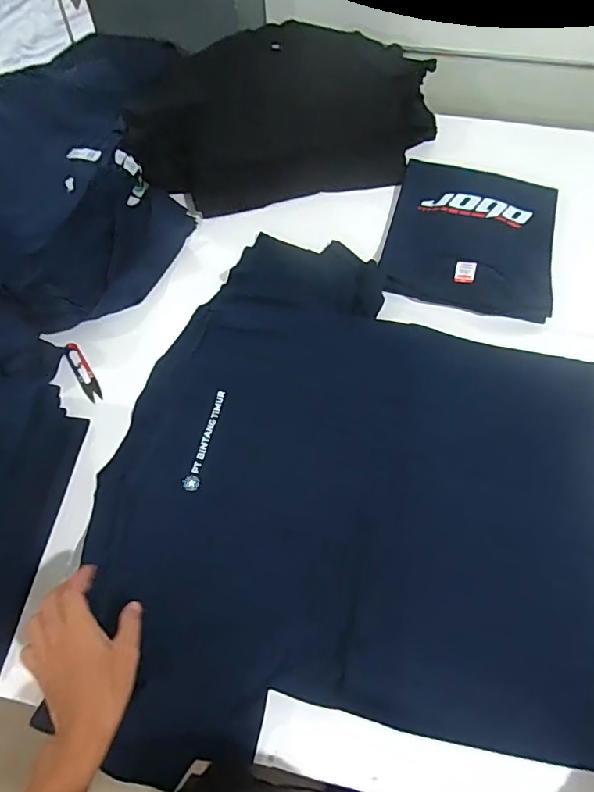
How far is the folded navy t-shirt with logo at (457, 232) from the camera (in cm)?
85.2
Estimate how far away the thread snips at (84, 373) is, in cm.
75.6
